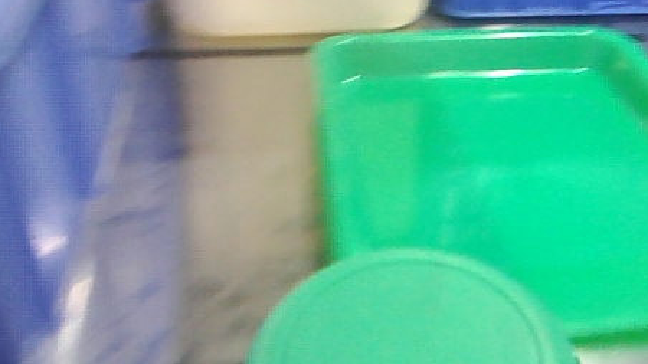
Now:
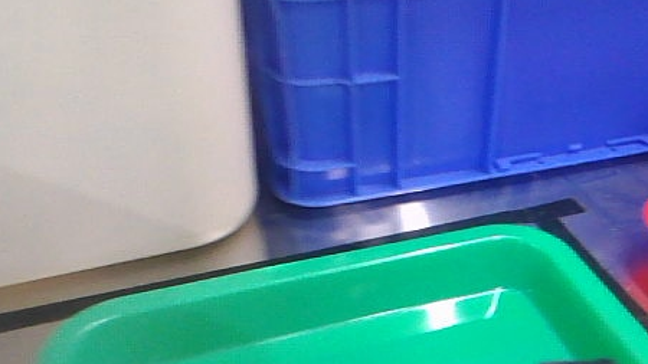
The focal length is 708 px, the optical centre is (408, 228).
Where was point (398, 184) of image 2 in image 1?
[522, 9]
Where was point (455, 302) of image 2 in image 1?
[554, 72]
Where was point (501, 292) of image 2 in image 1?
[586, 70]
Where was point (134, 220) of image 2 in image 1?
[357, 0]
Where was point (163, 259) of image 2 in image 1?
[367, 32]
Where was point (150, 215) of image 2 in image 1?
out of view
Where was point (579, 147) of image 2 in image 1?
out of view
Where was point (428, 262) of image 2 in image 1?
[540, 42]
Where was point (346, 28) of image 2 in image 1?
out of view
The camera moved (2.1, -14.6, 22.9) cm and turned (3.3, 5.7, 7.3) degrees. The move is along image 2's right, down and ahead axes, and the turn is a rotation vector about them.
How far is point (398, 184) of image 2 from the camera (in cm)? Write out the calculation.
Match in image 1: (522, 9)
Lens distortion: small
Without the rotation = (522, 9) rotated by (-3.3, -5.7, -7.3) degrees = (424, 47)
Parallax in y = 47 - 184 = -137 px
Pixels from centre = 47 - 228 = -181 px
Depth = (focal length × move down - pixels from centre × move ahead) / parallax = (708 × (-14.6) - (-181) × 22.9) / (-137) = (-10336.8 - (-4144.9)) / (-137) = -6191.9 / (-137) = 45.2 cm
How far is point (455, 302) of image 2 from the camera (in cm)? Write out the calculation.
Match in image 1: (554, 72)
Lens distortion: small
Without the rotation = (554, 72) rotated by (-3.3, -5.7, -7.3) degrees = (463, 104)
Parallax in y = 104 - 302 = -198 px
Pixels from centre = 104 - 228 = -124 px
Depth = (focal length × move down - pixels from centre × move ahead) / parallax = (708 × (-14.6) - (-124) × 22.9) / (-198) = (-10336.8 - (-2839.6)) / (-198) = -7497.2 / (-198) = 37.9 cm
